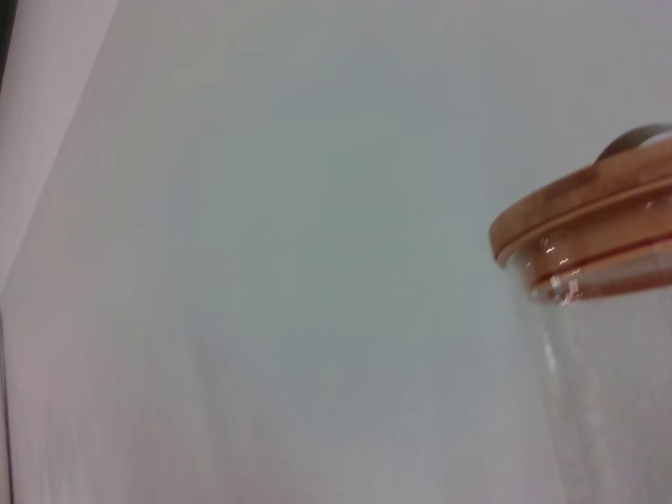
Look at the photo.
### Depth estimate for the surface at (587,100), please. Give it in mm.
374 millimeters

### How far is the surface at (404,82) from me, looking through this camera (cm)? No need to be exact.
49 centimeters

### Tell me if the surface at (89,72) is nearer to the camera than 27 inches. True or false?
false

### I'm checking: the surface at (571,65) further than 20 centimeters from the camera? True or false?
true

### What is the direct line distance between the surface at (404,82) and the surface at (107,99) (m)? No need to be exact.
0.80 meters

